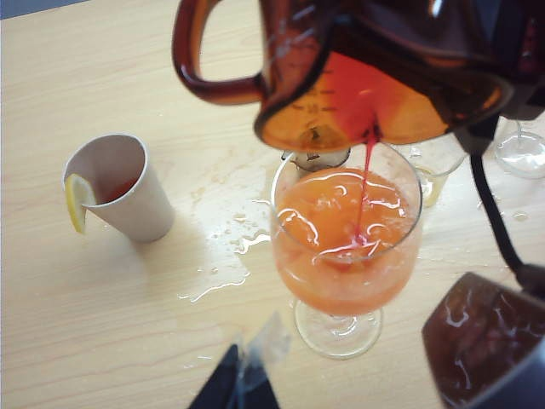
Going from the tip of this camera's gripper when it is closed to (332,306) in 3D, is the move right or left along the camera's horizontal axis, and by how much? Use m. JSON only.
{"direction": "right", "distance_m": 0.035}

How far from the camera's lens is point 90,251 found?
0.397 metres

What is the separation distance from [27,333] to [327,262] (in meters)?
0.327

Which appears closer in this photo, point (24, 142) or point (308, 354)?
point (308, 354)

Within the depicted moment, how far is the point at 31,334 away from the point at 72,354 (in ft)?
0.163

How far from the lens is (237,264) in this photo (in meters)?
0.372

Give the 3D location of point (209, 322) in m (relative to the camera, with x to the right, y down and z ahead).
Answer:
(-0.063, 0.105, 0.346)

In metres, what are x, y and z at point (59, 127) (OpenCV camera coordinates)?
(-0.281, -0.100, 0.496)

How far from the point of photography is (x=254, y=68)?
512 mm

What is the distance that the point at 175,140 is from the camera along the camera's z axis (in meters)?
0.462

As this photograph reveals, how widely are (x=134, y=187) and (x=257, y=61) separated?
28.4 cm

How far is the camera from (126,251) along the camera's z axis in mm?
392

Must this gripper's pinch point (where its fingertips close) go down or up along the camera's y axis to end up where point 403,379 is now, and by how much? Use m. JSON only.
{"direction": "down", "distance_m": 0.099}

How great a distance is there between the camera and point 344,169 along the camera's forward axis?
0.699 ft

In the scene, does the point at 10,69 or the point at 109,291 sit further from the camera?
the point at 10,69

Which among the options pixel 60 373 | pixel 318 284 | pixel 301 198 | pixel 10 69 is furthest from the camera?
pixel 10 69

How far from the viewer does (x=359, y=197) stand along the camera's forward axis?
20.2 cm

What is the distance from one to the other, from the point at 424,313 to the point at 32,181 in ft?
1.465

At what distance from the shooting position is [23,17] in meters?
0.639

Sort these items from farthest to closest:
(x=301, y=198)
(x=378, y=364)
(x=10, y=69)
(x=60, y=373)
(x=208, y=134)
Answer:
(x=10, y=69) → (x=208, y=134) → (x=60, y=373) → (x=378, y=364) → (x=301, y=198)

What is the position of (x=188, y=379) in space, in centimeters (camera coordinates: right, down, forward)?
(-7.6, 14.5, 32.4)

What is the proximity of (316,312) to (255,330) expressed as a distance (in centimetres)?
5.6

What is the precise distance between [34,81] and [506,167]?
2.007 feet

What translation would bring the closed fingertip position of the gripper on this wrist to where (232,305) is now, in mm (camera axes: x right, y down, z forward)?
(-33, 53, 257)

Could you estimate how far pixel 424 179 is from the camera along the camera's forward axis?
396 millimetres

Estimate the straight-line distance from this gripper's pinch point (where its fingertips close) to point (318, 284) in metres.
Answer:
0.091
